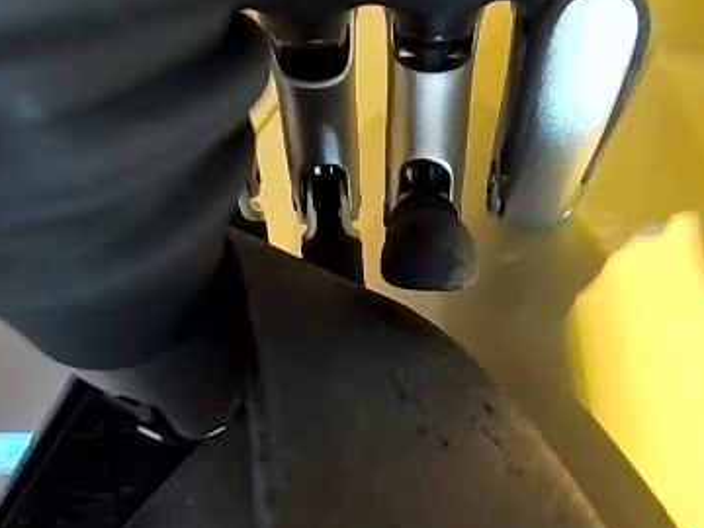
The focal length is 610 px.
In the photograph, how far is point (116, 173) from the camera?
5.7 centimetres

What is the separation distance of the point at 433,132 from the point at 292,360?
56 mm

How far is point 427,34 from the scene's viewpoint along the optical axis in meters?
0.097

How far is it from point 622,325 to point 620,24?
0.064m

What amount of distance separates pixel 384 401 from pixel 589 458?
0.065 metres

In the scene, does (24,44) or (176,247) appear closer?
(24,44)

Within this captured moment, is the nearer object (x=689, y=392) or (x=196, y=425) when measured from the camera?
(x=196, y=425)

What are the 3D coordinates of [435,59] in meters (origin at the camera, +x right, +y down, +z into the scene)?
(0.013, -0.033, 0.101)

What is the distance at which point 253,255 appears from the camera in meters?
0.084

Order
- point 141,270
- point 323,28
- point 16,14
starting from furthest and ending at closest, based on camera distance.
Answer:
1. point 323,28
2. point 141,270
3. point 16,14

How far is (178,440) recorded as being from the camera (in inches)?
3.61

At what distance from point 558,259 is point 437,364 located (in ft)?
0.200

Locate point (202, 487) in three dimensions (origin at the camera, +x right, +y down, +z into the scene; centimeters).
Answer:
(-1.9, 2.8, 7.7)

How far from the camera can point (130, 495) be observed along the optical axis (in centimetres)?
11.1

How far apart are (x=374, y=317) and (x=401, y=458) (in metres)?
0.023

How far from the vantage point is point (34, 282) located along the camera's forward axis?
0.065 m

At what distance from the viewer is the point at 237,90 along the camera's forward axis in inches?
2.41

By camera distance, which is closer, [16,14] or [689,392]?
[16,14]

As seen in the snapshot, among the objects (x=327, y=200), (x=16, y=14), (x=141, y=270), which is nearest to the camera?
(x=16, y=14)

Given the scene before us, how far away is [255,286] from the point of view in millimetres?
79

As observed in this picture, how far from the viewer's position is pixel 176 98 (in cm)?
5.7

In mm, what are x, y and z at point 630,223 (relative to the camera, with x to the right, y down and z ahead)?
(59, -8, 129)

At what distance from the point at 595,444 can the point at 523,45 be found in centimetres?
7.7
